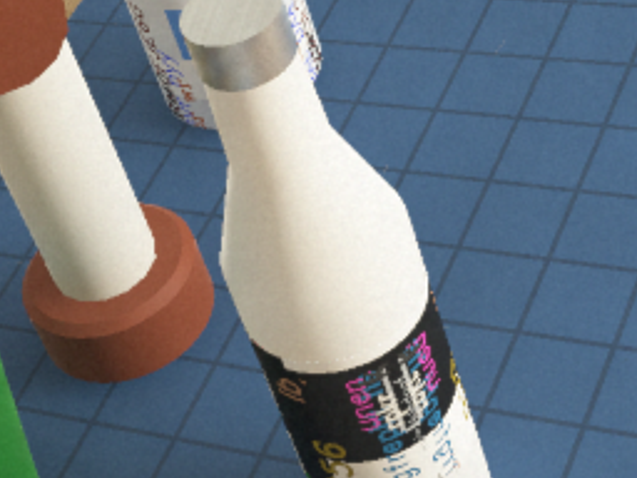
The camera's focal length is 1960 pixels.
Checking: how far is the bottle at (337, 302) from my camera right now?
58.5cm
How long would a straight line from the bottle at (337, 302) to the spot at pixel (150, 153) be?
30.4cm
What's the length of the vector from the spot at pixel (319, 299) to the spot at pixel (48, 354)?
24.4cm
